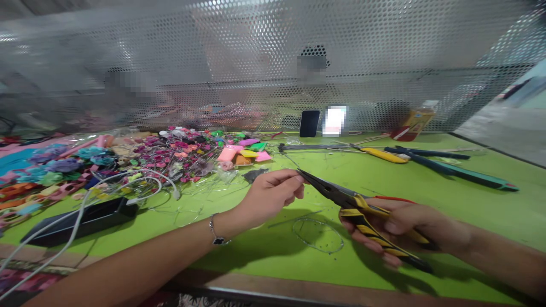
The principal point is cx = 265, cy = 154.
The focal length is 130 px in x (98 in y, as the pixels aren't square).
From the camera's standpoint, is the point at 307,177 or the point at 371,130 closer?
the point at 307,177

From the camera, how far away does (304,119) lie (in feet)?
1.835

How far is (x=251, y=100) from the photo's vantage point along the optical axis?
1011mm

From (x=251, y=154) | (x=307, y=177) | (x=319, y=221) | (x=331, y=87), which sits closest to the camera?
(x=307, y=177)

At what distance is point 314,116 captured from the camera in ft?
1.806

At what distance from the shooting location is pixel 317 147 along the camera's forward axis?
52.1cm

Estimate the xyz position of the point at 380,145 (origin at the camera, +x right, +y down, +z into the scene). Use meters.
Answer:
(0.433, -0.044, 0.506)

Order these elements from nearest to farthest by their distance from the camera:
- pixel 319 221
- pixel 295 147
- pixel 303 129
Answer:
pixel 319 221
pixel 295 147
pixel 303 129

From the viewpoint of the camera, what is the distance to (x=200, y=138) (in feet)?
1.525

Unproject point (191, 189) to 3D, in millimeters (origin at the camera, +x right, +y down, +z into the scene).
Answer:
(-200, 128, 366)

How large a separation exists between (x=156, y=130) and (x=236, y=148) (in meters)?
0.537

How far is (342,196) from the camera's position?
0.189 meters

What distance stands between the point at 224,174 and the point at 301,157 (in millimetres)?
264

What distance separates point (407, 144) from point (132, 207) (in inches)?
35.98

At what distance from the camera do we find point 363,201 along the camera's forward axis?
7.19 inches

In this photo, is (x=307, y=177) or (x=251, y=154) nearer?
(x=307, y=177)

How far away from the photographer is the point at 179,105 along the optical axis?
2.834 ft

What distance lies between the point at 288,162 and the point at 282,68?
3.077 ft

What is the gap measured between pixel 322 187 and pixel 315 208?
0.129m

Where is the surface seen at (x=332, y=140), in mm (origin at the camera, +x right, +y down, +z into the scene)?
(283, -73, 565)

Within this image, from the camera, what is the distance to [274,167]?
0.420 metres

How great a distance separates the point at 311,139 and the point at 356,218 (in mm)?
456

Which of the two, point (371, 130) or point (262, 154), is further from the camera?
point (371, 130)
